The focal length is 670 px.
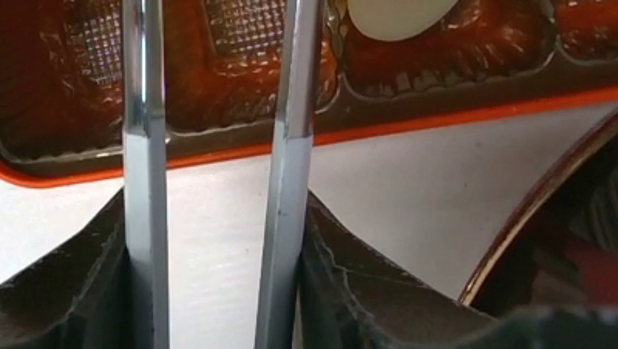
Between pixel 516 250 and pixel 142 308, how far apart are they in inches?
4.76

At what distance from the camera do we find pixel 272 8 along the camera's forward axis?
0.184 metres

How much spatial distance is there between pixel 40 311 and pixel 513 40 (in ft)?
0.378

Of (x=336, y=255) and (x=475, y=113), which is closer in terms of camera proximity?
(x=336, y=255)

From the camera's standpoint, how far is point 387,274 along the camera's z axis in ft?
0.311

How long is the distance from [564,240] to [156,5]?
13.9 cm

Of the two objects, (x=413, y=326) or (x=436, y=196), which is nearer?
(x=413, y=326)

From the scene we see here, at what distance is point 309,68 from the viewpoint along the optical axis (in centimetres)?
9.6

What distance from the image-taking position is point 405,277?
9.6cm

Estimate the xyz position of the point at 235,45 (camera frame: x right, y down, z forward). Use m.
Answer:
(-0.021, -0.037, 0.188)

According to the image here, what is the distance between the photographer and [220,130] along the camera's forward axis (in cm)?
14.9

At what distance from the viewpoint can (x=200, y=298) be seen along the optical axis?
0.224m

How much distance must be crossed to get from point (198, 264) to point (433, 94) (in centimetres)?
10.9

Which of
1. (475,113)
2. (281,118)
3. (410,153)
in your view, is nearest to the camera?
(281,118)

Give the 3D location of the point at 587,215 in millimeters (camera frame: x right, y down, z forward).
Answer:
(71, 10, 183)

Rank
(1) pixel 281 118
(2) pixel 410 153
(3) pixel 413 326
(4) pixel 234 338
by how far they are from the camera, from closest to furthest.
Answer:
(3) pixel 413 326, (1) pixel 281 118, (2) pixel 410 153, (4) pixel 234 338

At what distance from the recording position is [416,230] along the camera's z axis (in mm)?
209

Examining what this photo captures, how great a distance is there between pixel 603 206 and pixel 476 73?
6.2cm

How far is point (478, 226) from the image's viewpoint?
8.16 inches

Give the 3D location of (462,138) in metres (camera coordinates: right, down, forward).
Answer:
(0.043, -0.011, 0.198)

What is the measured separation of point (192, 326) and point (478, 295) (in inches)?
3.73

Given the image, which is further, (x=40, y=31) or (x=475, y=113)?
(x=40, y=31)

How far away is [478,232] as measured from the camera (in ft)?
0.682
